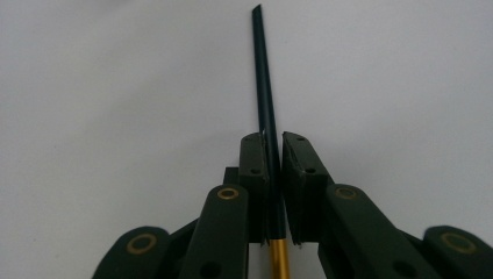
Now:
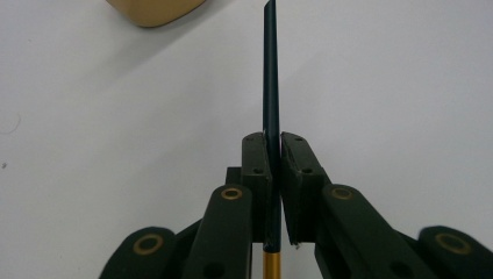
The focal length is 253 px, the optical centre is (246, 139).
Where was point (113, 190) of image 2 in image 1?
[104, 157]
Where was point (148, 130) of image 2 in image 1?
[149, 83]
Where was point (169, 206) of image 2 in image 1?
[174, 183]
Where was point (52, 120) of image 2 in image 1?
[26, 62]
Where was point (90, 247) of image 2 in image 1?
[75, 227]
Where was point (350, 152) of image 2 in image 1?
[419, 129]
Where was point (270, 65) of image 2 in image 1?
moved
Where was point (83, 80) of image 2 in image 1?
[65, 10]
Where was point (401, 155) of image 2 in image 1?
[491, 137]
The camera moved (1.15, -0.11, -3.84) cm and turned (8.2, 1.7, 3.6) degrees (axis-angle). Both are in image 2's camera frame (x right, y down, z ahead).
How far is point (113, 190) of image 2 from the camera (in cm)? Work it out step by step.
In image 1: (104, 157)
Lens distortion: small
With the camera's turn undone = (104, 157) rotated by (-8.2, -1.7, -3.6) degrees = (93, 204)
Disparity in x = 93 − 113 = -20 px
Pixels from centre = 93 − 246 = -153 px
Depth = (focal length × move right − pixels from centre × move ahead) / disparity = (253 × 1.15 − (-153) × (-3.84)) / (-20) = (290.95 − 587.52) / (-20) = -296.57 / (-20) = 14.8 cm
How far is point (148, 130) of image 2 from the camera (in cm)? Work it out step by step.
In image 1: (149, 83)
Lens distortion: small
With the camera's turn undone = (149, 83) rotated by (-8.2, -1.7, -3.6) degrees = (140, 126)
Disparity in x = 140 − 148 = -8 px, too small to triangulate
Depth ≈ 16.1 cm
